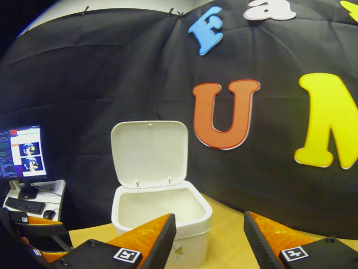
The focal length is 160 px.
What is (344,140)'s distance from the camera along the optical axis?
218mm

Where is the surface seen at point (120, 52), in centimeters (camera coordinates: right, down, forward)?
(-39.8, -57.8, 81.1)

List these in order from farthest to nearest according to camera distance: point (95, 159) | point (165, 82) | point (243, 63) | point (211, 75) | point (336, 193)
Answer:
point (95, 159) > point (165, 82) > point (211, 75) > point (243, 63) > point (336, 193)

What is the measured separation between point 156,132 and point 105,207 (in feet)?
3.20

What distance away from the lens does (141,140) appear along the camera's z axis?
34.5 cm

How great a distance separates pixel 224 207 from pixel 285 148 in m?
0.44

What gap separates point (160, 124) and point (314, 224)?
57.7 centimetres

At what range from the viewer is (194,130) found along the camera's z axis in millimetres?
609

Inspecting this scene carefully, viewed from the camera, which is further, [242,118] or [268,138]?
[242,118]

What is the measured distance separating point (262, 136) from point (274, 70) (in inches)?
9.46

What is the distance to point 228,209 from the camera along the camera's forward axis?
599mm

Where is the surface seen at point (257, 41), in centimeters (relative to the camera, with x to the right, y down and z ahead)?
(24.7, -37.9, 40.5)

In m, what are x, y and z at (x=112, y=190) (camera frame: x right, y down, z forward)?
(-0.490, 0.428, 0.983)

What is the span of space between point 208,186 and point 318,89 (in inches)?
22.70

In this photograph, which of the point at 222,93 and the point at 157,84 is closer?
the point at 222,93

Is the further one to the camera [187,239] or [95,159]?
[95,159]

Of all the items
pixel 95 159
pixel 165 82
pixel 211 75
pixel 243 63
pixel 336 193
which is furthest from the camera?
pixel 95 159

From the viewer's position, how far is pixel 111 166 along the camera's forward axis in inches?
39.16

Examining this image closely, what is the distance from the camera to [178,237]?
22.4 cm

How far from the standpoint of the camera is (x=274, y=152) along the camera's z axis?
387mm

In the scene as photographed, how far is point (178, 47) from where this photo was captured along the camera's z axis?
613mm

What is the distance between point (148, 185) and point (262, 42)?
23.98 inches

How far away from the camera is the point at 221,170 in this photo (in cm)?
54.7
